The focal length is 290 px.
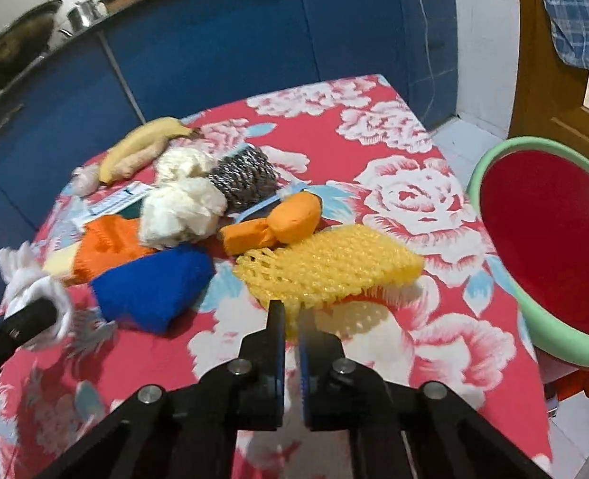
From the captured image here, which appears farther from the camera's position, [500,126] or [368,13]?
[500,126]

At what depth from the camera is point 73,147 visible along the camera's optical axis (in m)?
0.479

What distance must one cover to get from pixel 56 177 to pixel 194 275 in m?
0.587

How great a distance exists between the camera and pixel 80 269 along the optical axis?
0.601 feet

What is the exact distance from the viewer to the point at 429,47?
2.739 feet

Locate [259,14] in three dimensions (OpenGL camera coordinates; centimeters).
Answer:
(-8.0, 52.0, -52.4)

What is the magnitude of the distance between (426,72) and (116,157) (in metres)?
1.086

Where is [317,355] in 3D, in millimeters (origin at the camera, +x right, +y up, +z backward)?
(7, -36, -85)

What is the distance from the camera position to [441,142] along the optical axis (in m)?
1.095

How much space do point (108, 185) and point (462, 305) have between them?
0.428m

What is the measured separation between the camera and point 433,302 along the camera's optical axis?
151mm

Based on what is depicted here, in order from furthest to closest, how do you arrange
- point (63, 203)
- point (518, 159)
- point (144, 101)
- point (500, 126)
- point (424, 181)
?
point (500, 126), point (144, 101), point (63, 203), point (518, 159), point (424, 181)

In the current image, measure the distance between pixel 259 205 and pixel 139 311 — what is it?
0.369 ft

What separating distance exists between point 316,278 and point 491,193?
0.808 feet

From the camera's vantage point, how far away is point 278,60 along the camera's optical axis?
627 mm

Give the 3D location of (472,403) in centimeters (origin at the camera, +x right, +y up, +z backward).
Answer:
(8.9, -8.2, -10.9)

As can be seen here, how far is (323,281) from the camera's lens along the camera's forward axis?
5.70 inches

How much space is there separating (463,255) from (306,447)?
0.476 feet

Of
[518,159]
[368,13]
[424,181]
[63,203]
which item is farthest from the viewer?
[368,13]

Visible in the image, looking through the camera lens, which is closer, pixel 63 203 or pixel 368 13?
pixel 63 203

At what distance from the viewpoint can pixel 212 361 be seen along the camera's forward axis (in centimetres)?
15.7

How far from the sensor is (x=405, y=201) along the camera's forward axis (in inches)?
7.99

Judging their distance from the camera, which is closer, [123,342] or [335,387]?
[335,387]
